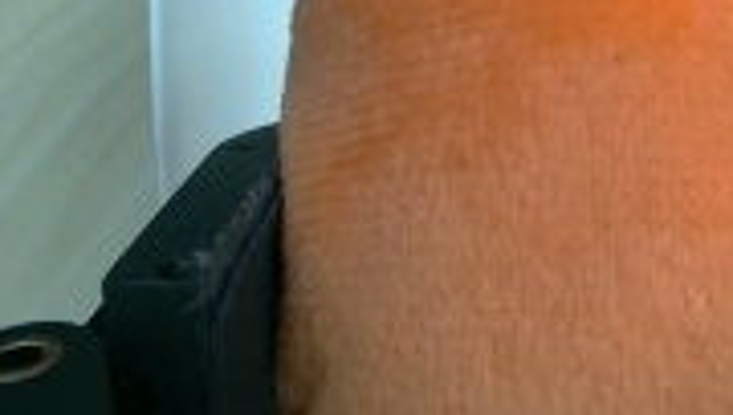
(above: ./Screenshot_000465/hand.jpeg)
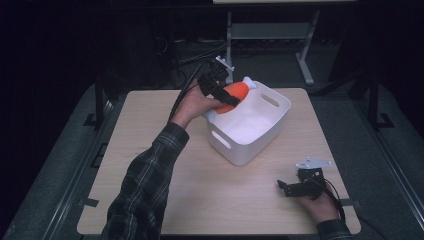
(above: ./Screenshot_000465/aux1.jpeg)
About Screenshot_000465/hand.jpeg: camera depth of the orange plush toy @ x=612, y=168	65 mm
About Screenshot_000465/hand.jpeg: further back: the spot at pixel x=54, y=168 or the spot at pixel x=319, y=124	the spot at pixel x=54, y=168
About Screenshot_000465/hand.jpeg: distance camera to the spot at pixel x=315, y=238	79 mm
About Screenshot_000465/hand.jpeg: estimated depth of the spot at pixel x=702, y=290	64 mm
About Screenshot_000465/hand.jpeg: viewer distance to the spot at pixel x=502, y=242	68 mm
